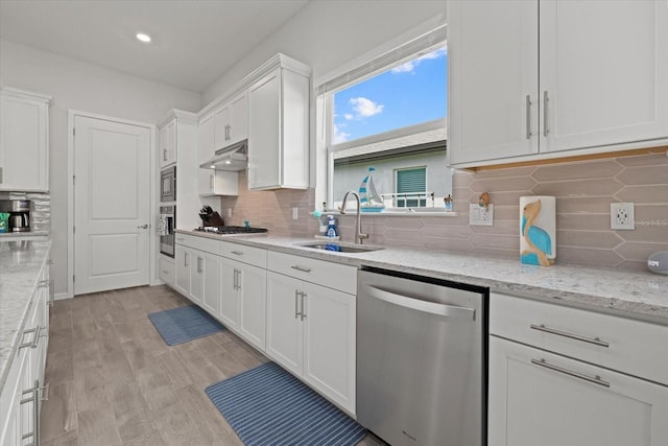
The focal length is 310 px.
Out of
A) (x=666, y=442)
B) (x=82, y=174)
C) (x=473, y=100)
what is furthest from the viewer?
(x=82, y=174)

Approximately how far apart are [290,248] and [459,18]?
5.02 feet

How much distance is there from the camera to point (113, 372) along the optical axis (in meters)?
2.21

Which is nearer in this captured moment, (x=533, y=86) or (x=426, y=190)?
(x=533, y=86)

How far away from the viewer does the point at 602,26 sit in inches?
43.6

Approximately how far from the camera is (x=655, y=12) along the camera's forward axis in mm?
1016

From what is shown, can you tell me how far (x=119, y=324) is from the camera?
312 cm

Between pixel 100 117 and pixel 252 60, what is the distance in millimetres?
2263

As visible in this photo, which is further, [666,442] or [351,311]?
[351,311]

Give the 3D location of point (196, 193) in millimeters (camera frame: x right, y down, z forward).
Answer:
(-1885, -401, 4309)

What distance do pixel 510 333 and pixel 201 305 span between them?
3.02 meters

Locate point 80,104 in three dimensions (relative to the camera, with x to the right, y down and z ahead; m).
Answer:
(-3.30, -1.54, 4.09)

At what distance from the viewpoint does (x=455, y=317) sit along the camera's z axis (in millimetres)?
1174

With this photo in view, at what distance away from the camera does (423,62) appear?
2.16 meters

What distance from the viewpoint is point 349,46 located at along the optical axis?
251 cm

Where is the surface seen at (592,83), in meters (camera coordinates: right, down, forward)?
(0.93, -0.50, 1.13)

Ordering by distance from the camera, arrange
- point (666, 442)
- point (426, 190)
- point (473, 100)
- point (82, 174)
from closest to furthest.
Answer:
point (666, 442) → point (473, 100) → point (426, 190) → point (82, 174)

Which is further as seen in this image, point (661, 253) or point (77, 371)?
point (77, 371)

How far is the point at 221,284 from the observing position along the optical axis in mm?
2889

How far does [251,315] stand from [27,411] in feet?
4.70

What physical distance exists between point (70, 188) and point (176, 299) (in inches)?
77.6

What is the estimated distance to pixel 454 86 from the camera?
1520 mm

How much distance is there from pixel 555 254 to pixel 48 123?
523 centimetres
